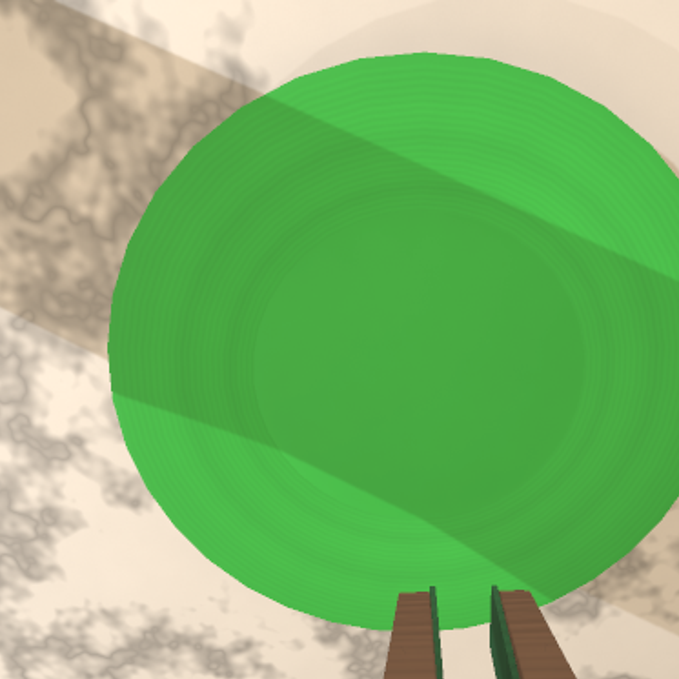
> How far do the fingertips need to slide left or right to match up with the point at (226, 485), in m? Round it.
left by 0.08m
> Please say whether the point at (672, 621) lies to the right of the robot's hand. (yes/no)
yes
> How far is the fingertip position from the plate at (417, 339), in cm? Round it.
13cm
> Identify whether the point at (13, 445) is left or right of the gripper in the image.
left
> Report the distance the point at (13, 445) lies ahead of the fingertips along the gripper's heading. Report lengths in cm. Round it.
13cm
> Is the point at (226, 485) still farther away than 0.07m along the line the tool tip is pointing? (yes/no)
yes
